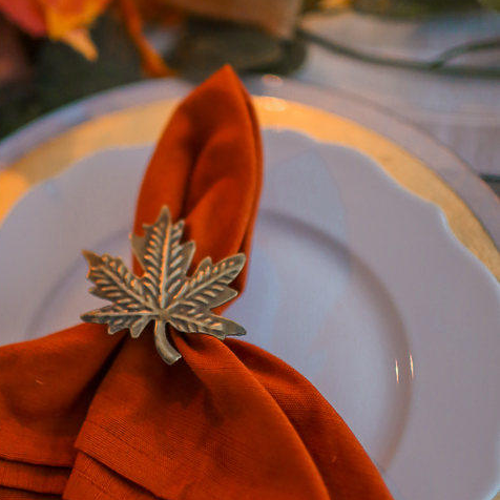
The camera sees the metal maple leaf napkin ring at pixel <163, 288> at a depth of 41 cm.
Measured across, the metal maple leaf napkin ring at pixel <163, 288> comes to 6 cm.
